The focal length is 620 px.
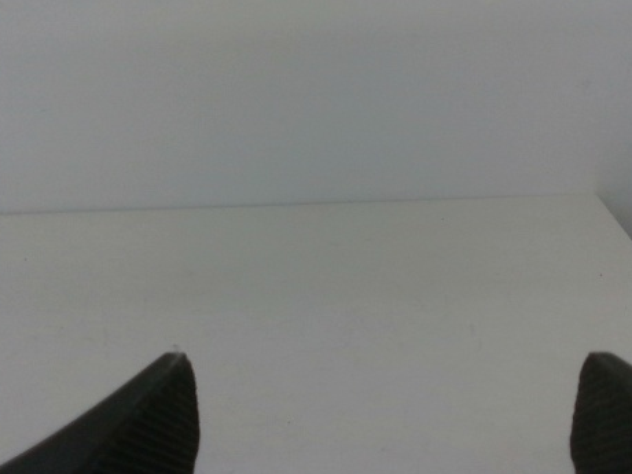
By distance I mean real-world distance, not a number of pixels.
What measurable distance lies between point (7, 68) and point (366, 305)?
0.42m

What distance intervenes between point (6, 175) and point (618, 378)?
682 millimetres

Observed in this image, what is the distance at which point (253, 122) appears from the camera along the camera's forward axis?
616 millimetres

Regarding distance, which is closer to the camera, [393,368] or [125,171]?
[393,368]

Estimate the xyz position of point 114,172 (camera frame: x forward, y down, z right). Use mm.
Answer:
(654, -67, -208)

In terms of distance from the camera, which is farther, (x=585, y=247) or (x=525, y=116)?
(x=525, y=116)

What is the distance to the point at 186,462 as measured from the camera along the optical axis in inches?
4.48

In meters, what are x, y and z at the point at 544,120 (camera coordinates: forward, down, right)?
(0.593, -0.113, 0.221)

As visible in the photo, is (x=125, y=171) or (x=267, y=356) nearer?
(x=267, y=356)

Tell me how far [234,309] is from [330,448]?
164mm

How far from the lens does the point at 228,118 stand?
0.62m

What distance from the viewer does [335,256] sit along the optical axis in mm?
541

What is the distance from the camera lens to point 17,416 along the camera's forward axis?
0.39 metres

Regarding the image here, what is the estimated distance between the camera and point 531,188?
626 mm

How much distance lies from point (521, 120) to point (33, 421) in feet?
1.57

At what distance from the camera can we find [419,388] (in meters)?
0.38

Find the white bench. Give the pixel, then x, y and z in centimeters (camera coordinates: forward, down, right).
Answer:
(367, 289), at (49.0, 4.1, 4.1)

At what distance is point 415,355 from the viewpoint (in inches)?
16.14
